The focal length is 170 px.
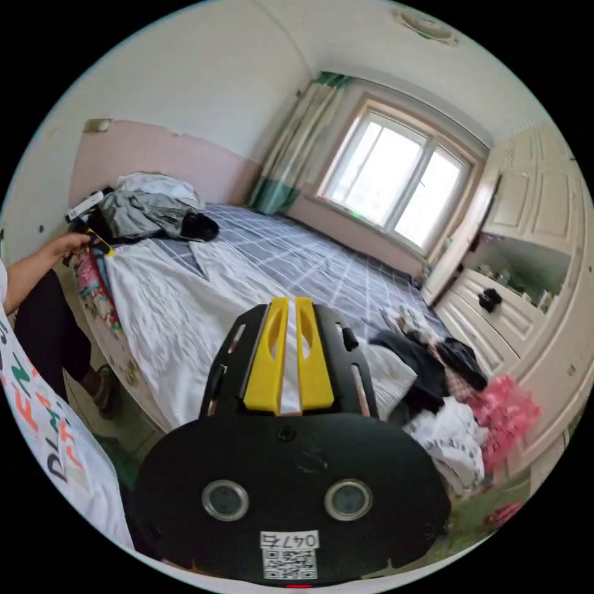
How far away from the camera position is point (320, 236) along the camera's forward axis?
2.191 m

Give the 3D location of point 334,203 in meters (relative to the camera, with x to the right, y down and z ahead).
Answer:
(0.484, -1.329, 2.150)

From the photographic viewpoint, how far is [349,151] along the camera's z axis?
190.3 centimetres

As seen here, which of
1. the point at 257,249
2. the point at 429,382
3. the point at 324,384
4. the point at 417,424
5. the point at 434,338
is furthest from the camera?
the point at 257,249

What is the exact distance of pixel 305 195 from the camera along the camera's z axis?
2.094 metres

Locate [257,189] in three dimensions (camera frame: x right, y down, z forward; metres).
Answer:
(-0.535, -1.433, 1.948)

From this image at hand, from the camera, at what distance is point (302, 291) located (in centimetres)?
82.4

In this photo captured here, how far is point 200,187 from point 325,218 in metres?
1.549

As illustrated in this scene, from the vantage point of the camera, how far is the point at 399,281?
2016 millimetres

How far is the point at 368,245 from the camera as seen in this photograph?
6.926 feet

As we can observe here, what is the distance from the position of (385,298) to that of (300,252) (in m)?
0.745

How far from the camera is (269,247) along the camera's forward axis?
1.113 m

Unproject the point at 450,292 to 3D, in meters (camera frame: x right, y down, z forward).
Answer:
(1.459, -0.077, 1.307)

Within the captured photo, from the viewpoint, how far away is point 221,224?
3.774 feet

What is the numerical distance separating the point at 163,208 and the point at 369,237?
7.102 feet

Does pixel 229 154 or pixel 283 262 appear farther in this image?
pixel 229 154

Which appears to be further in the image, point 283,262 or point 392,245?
point 392,245

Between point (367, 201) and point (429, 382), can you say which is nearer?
point (429, 382)

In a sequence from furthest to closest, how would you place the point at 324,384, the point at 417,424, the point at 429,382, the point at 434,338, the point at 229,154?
the point at 229,154 > the point at 434,338 > the point at 429,382 > the point at 417,424 > the point at 324,384

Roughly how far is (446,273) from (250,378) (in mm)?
2055

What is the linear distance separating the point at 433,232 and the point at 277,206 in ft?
7.178

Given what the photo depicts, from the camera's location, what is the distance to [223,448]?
1.52 inches

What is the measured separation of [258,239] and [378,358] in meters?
1.037
